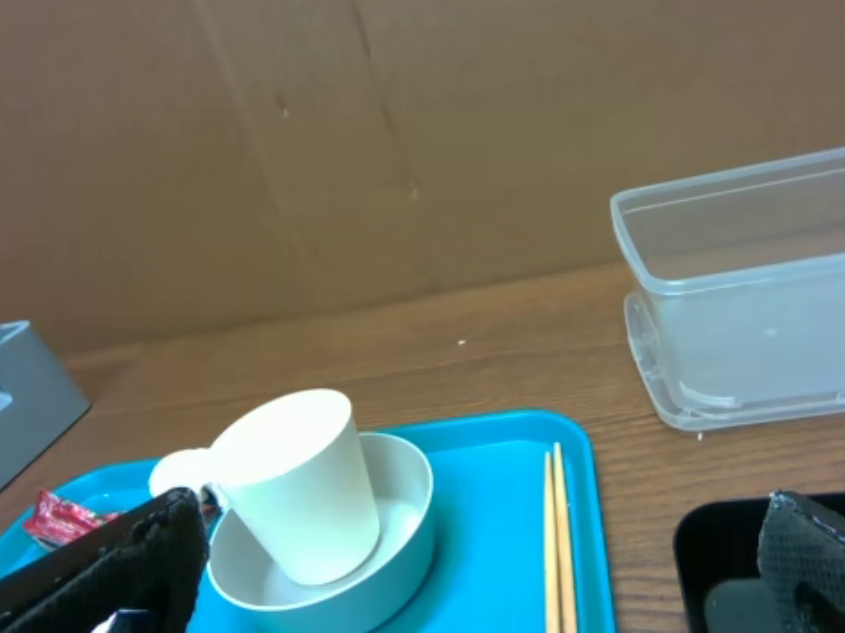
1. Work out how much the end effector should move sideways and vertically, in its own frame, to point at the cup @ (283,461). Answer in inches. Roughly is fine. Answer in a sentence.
Aligning the claw with the cup @ (283,461) in the gripper's frame takes 4 in left and 5 in down.
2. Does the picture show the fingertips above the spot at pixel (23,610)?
Yes.
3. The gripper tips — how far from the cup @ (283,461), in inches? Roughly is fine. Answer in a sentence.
The gap from the gripper tips to the cup @ (283,461) is around 9 in.
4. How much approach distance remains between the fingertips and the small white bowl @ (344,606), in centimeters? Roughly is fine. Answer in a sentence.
The forward distance from the fingertips along the gripper's pointing direction to the small white bowl @ (344,606) is 11 cm.
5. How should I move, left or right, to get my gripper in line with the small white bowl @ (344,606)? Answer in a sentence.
Relative to the gripper, the small white bowl @ (344,606) is on the left.
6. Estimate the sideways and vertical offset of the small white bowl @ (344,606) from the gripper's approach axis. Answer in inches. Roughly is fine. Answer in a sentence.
The sideways and vertical offset from the gripper's axis to the small white bowl @ (344,606) is 2 in left and 7 in down.
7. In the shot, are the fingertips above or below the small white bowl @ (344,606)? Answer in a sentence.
The fingertips appear above the small white bowl @ (344,606) in the shot.
